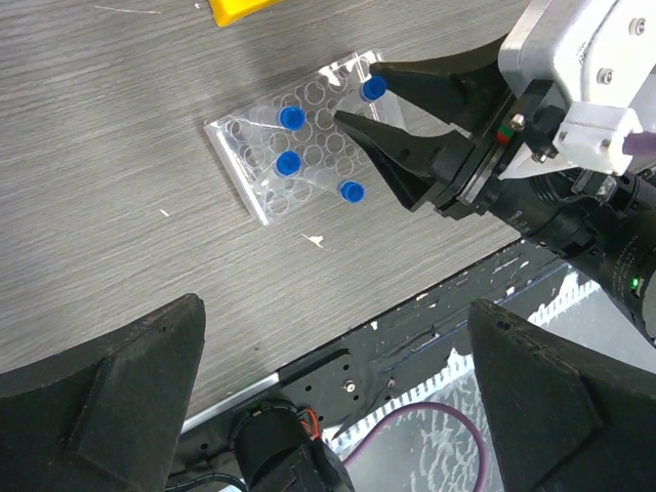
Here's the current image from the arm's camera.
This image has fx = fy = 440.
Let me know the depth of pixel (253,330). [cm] approximately 37.6 cm
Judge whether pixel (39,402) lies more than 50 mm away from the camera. yes
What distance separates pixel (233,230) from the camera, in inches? approximately 13.5 in
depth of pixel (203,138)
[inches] approximately 12.3 in
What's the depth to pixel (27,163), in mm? approximately 275 mm
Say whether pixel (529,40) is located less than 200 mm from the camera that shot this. yes
